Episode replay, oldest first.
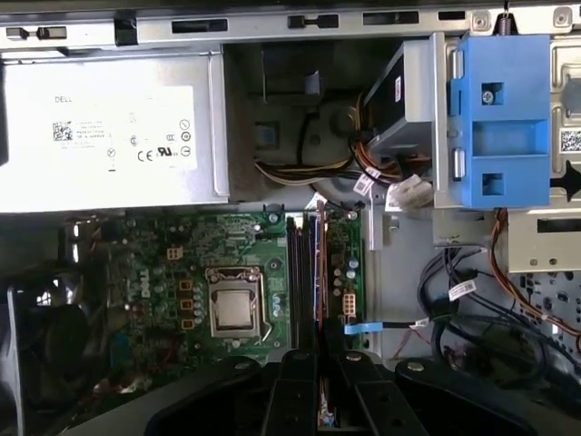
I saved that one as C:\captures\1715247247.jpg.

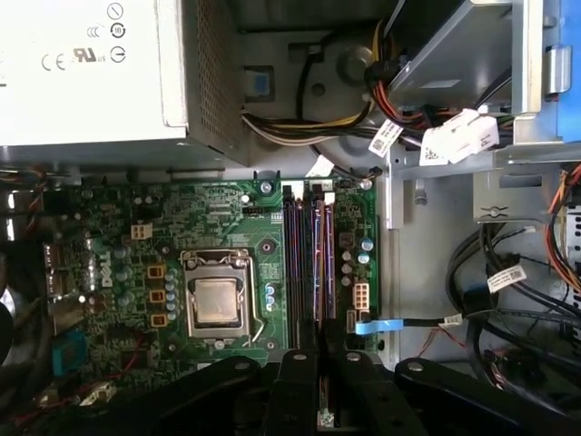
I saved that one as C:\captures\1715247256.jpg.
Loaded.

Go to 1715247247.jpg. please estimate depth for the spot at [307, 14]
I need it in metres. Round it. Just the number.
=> 0.17
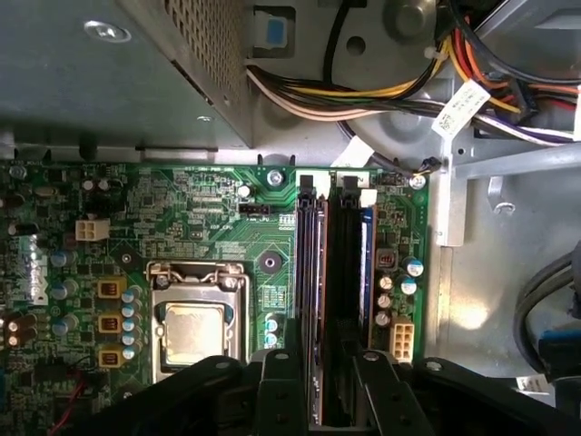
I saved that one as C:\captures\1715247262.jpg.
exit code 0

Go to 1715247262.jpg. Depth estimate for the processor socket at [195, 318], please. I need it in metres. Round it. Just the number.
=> 0.18
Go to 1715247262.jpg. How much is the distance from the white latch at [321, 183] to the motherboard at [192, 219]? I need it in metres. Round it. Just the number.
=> 0.07
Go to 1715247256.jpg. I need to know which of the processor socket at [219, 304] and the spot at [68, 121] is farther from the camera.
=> processor socket at [219, 304]
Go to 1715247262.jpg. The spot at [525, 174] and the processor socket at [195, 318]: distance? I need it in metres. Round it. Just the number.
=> 0.20
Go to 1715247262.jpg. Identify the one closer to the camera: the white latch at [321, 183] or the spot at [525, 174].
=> white latch at [321, 183]
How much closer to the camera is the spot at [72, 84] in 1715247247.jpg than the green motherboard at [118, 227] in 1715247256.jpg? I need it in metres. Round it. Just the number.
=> 0.08
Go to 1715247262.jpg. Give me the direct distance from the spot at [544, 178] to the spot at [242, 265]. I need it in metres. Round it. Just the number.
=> 0.17
